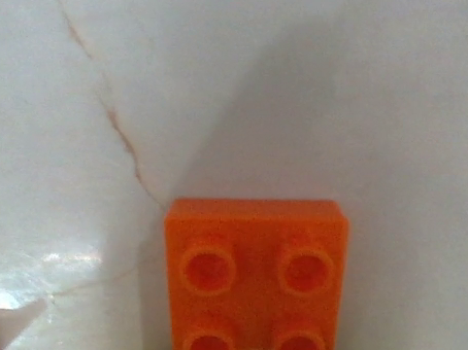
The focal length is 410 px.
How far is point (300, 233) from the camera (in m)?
0.07
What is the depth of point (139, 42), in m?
0.07
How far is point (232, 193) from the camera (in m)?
0.07
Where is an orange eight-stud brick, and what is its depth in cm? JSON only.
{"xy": [256, 284], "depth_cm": 7.0}
